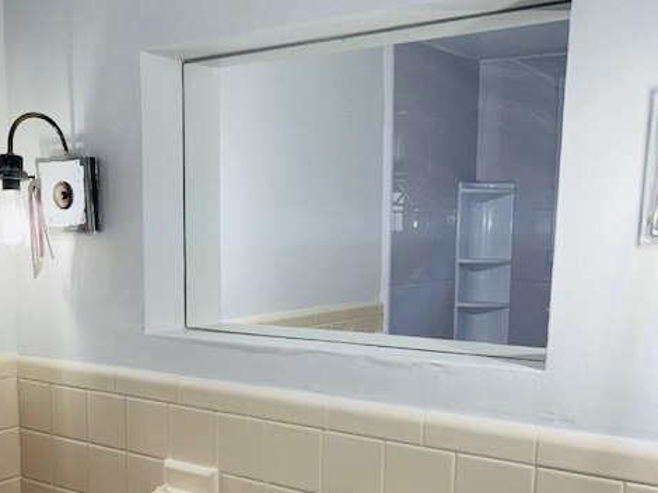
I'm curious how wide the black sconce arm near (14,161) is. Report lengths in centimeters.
About 14.0 centimeters.
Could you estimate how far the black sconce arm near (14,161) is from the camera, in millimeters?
Estimated at 1975 millimeters.
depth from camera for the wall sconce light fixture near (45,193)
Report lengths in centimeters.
Around 210.7 centimeters.
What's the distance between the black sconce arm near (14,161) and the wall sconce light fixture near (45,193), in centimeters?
Around 14.0 centimeters.
